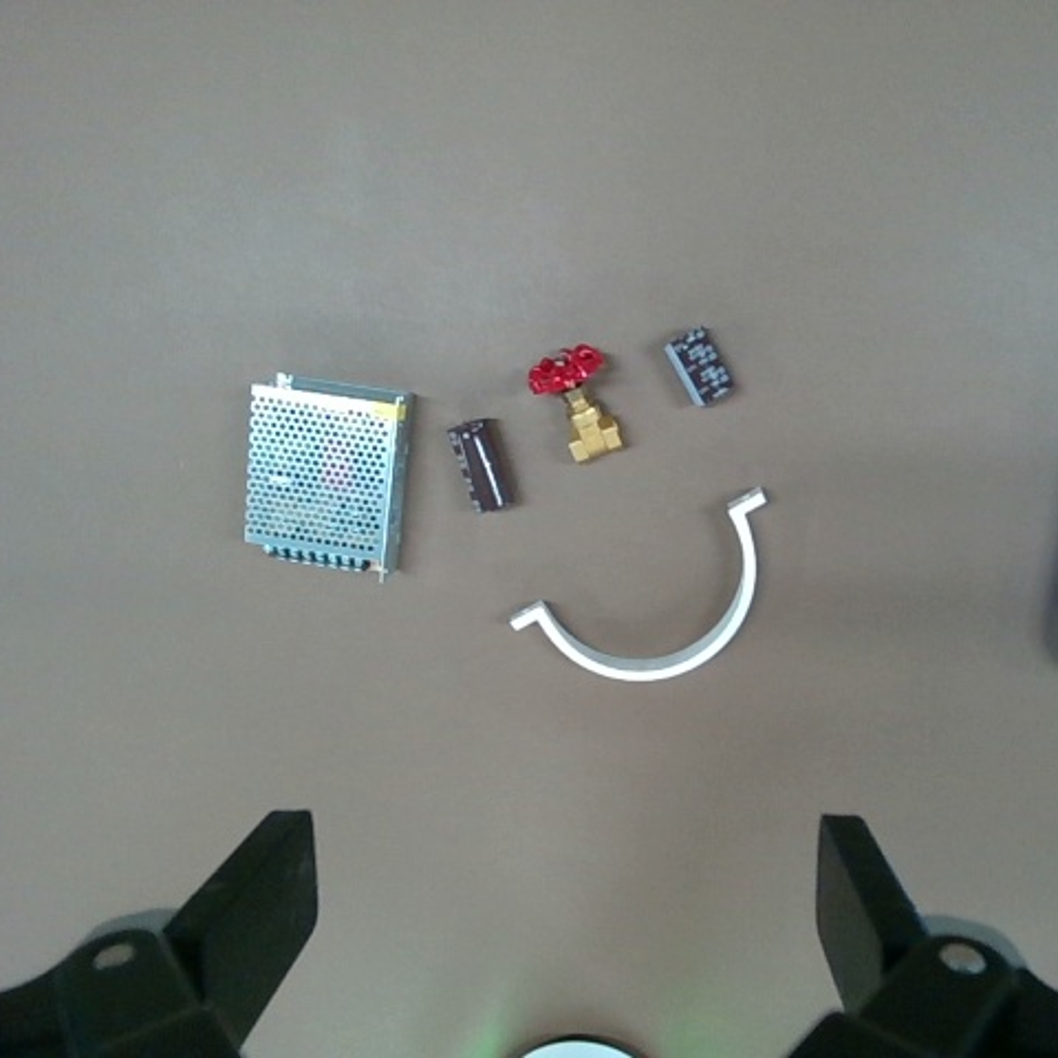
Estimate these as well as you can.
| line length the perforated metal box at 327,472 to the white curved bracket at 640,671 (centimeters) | 26 |
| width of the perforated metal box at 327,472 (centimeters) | 10 |
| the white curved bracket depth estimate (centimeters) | 62 |
